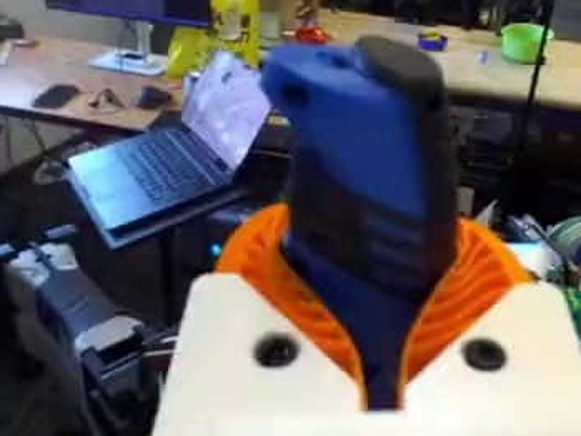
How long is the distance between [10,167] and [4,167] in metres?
0.03

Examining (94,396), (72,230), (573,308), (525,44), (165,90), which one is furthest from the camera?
(525,44)

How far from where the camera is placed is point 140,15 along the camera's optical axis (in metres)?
1.97

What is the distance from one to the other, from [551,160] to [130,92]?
164.6 cm

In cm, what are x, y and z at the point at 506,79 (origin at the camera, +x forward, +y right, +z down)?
(220.4, 81.7, -52.6)

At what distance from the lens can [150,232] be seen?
107.8 cm

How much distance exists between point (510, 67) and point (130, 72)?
1430 mm

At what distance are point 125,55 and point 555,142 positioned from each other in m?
1.81

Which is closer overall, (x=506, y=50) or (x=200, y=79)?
(x=200, y=79)

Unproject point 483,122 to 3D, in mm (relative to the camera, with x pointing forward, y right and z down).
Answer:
(3206, 1052, -522)

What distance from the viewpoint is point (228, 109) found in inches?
47.81

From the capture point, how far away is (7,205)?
1.90 m

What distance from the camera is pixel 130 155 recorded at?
1.28 metres

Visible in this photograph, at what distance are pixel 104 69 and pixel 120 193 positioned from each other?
39.91 inches

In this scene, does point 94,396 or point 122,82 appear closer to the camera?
point 94,396

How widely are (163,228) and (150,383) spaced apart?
59.3 cm

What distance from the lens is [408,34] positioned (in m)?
2.66

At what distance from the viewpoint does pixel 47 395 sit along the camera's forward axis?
1865mm

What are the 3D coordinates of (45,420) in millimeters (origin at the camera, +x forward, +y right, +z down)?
(1790, -661, 551)

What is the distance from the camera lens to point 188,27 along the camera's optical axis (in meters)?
1.93

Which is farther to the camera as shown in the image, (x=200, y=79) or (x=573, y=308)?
(x=200, y=79)

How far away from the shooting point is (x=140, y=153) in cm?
128.5

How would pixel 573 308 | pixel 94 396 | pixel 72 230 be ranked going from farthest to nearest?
1. pixel 573 308
2. pixel 72 230
3. pixel 94 396
